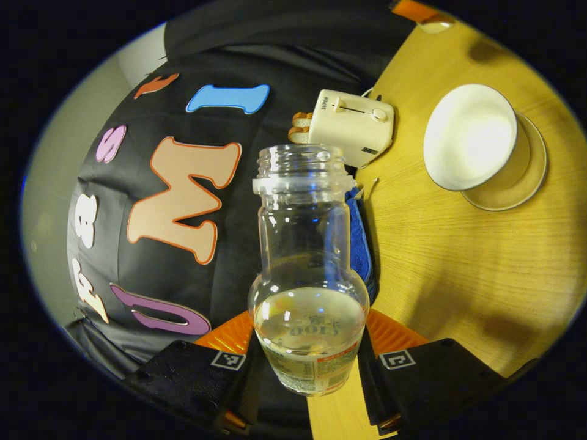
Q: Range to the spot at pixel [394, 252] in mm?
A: 234 mm
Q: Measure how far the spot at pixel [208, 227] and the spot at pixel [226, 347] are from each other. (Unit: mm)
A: 416 mm
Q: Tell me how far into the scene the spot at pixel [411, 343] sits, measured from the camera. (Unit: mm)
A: 70 mm
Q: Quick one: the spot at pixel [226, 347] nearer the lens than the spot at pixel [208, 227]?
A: yes
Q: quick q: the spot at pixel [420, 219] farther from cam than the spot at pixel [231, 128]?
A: no
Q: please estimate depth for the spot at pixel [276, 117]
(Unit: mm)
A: 483 mm
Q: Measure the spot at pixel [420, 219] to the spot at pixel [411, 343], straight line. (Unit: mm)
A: 167 mm
